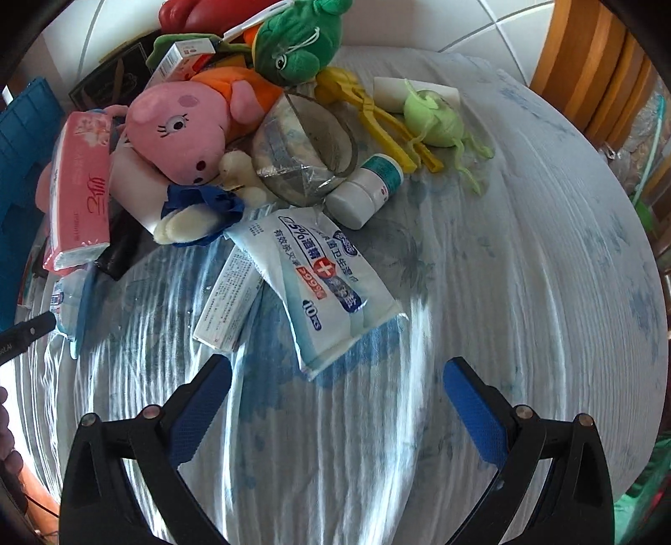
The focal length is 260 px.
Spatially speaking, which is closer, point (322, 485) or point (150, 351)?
point (322, 485)

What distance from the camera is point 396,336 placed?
6.24 inches

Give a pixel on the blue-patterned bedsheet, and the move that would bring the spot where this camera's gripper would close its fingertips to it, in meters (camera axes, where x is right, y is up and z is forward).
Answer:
(482, 260), offset (0.113, 0.055, 0.046)

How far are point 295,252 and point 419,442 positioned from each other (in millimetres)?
137

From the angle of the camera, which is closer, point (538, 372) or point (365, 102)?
point (538, 372)

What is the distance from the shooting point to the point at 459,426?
0.435ft

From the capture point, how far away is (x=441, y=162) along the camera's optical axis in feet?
0.698

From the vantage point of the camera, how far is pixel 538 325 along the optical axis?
5.99 inches

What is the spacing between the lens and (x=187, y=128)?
5.57 inches

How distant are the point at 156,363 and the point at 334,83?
0.320 m

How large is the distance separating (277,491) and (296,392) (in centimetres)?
7.2

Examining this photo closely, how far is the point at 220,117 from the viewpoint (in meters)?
0.164

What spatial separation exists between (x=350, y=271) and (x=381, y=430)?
0.326 ft

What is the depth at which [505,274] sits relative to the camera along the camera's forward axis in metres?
0.170

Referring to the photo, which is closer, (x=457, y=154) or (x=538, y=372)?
(x=538, y=372)

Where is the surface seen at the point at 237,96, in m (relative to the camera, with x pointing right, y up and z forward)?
(-0.086, 0.166, 0.172)

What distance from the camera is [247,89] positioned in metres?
0.177

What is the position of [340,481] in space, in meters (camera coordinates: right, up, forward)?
(0.004, -0.121, 0.125)
